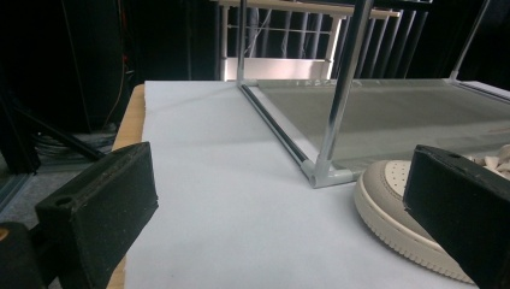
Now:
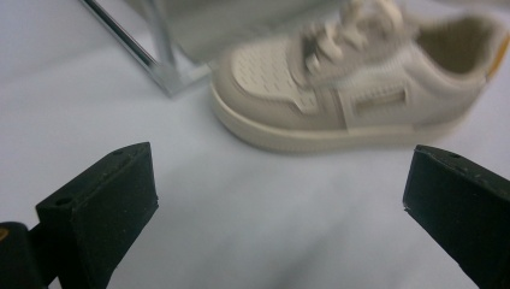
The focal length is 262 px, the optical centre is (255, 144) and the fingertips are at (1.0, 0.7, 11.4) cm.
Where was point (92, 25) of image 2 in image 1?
[262, 125]
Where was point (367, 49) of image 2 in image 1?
out of view
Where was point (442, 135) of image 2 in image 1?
out of view
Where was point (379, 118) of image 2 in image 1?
out of view
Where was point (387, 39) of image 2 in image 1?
out of view
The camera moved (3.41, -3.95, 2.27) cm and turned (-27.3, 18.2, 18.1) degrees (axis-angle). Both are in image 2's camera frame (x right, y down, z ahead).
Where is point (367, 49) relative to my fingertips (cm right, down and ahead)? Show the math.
Same point in image 1: out of view, so can't triangulate
Depth by eye ≈ 14.2 cm
Right of the camera = (x - centre x) * depth / focal length = (367 - 255) * 14.2 / 262 = 6.1 cm
Down from the camera = (y - centre y) * depth / focal length = (49 - 144) * 14.2 / 262 = -5.1 cm
From the fingertips = (right, down, depth) - fingertips = (6.1, -5.1, 14.2) - (1.0, 0.7, 11.4) = (5.1, -5.8, 2.8) cm
Is that point where the fingertips would close? no
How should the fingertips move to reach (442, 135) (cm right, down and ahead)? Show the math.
Same point in image 1: out of view, so can't triangulate
Depth by eye ≈ 16.7 cm
Right of the camera = (x - centre x) * depth / focal length = (442 - 255) * 16.7 / 262 = 11.9 cm
Down from the camera = (y - centre y) * depth / focal length = (135 - 144) * 16.7 / 262 = -0.6 cm
From the fingertips = (right, down, depth) - fingertips = (11.9, -0.6, 16.7) - (1.0, 0.7, 11.4) = (10.9, -1.3, 5.3) cm
Is that point where the fingertips would close? no
